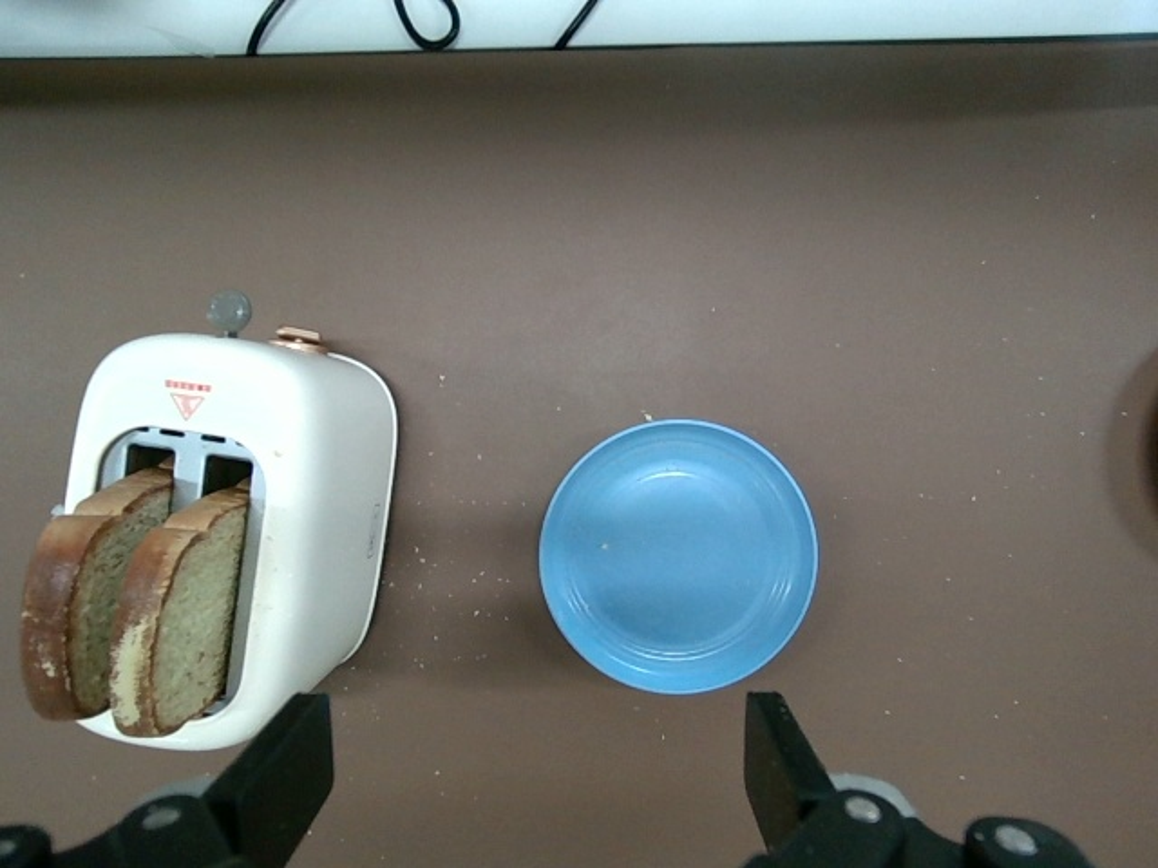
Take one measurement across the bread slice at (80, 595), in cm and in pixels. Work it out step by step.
Physical span ≈ 10.5 cm
Edges: (43, 714), (117, 482)
Span in pixels = √((117 - 43)² + (714 - 482)²) = 244 px
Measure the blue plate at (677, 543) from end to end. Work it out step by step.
Physical span ≈ 19.8 cm
Edges: (540, 556), (816, 556)
Span in pixels = 816 - 540 = 276 px
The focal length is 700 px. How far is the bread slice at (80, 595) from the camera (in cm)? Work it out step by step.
Distance = focal length · physical span / span in pixels = 700 · 10.5 / 244 = 30.1 cm
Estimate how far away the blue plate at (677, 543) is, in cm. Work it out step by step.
Distance = focal length · physical span / span in pixels = 700 · 19.8 / 276 = 50.2 cm
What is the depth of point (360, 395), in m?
0.448
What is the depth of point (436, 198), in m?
0.514
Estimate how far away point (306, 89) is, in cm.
51.1
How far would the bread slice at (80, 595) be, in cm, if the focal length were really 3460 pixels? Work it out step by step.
Distance = focal length · physical span / span in pixels = 3460 · 10.5 / 244 = 148.9 cm
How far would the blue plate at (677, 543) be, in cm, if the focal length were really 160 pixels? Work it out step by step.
Distance = focal length · physical span / span in pixels = 160 · 19.8 / 276 = 11.5 cm
